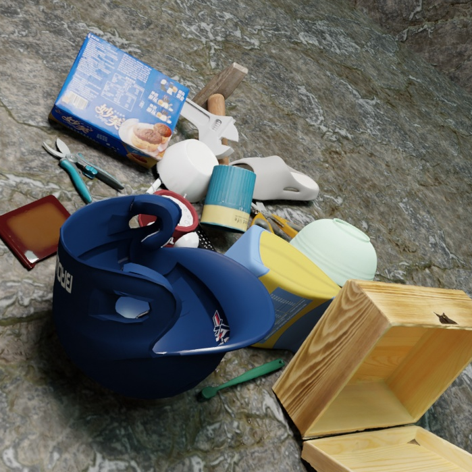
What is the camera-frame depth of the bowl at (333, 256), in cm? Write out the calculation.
Edge pixels: (309, 223), (372, 279)
True size across the view ~ 13.9 cm
Size in pixels = sqrt((372 - 309)**2 + (279 - 223)**2) = 84 px
Focal length ~ 620 px
Depth = focal length * true size / size in pixels = 620 * 13.9 / 84 = 102.6 cm
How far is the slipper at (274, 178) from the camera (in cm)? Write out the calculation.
Edge pixels: (230, 163), (317, 195)
True size across the view ~ 19.4 cm
Size in pixels = sqrt((317 - 230)**2 + (195 - 163)**2) = 93 px
Depth = focal length * true size / size in pixels = 620 * 19.4 / 93 = 129.3 cm
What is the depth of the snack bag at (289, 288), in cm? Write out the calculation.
Edge pixels: (224, 254), (313, 326)
True size across the view ~ 17.7 cm
Size in pixels = sqrt((313 - 224)**2 + (326 - 254)**2) = 114 px
Depth = focal length * true size / size in pixels = 620 * 17.7 / 114 = 96.3 cm
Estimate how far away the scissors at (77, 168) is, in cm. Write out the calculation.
Edge pixels: (54, 142), (122, 190)
True size across the view ~ 13.5 cm
Size in pixels = sqrt((122 - 54)**2 + (190 - 142)**2) = 83 px
Depth = focal length * true size / size in pixels = 620 * 13.5 / 83 = 100.8 cm
